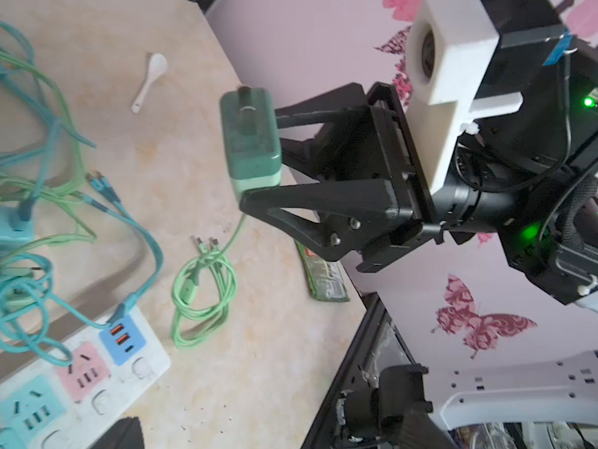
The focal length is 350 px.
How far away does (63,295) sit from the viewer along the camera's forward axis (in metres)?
0.309

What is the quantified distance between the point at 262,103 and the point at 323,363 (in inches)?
19.44

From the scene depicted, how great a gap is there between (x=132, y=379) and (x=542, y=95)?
0.363 m

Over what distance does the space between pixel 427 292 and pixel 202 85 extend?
605 millimetres

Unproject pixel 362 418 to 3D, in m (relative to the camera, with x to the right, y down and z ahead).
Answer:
(0.091, 0.264, 0.504)

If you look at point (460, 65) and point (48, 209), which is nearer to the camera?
point (460, 65)

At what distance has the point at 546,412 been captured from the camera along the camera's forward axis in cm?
39.8

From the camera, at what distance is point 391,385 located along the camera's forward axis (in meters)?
0.483

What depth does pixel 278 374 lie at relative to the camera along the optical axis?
0.486 metres

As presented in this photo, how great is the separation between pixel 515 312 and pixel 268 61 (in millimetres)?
697

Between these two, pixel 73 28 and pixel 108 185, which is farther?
pixel 73 28

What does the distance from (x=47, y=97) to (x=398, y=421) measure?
567mm

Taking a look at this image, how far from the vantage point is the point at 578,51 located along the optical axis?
0.200m

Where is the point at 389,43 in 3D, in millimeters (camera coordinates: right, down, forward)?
(162, -310, 668)

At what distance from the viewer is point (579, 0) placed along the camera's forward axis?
55.4 centimetres

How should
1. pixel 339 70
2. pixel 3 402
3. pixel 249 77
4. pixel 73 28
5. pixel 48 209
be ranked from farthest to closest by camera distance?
1. pixel 249 77
2. pixel 339 70
3. pixel 73 28
4. pixel 48 209
5. pixel 3 402

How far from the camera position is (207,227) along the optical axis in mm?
489

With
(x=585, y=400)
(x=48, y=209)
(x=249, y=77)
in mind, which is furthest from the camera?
(x=249, y=77)

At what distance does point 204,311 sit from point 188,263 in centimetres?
6.5

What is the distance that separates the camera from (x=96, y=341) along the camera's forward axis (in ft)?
0.946

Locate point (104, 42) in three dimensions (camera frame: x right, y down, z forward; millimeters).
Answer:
(-275, -238, 474)

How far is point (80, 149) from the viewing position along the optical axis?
381 millimetres

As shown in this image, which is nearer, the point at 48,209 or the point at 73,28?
the point at 48,209
